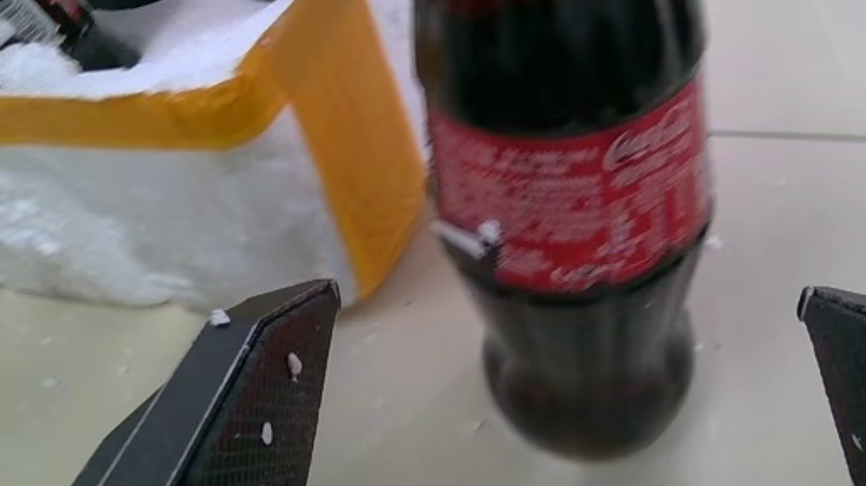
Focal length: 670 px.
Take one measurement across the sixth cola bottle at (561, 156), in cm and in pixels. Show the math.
Real size: about 5.0 cm
Edge pixels: (432, 163), (703, 149)
Size in pixels = sqrt((703 - 432)^2 + (163 - 149)^2) = 271 px
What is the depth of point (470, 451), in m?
0.187
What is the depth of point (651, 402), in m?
0.180
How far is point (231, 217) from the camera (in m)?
0.181
